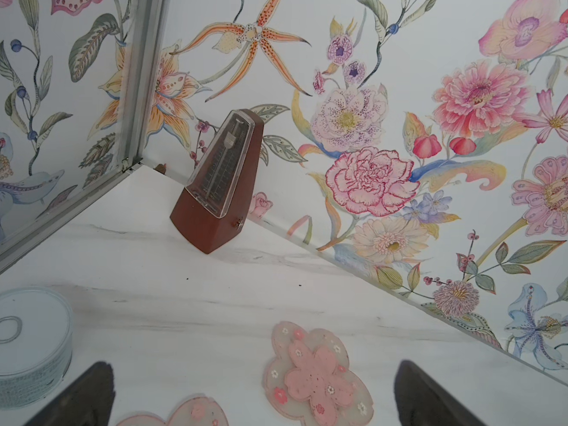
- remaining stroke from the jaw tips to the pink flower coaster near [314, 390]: 0.172 meters
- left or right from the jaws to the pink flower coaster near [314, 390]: right
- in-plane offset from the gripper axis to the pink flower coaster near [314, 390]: right 0.079 meters, down 0.264 meters
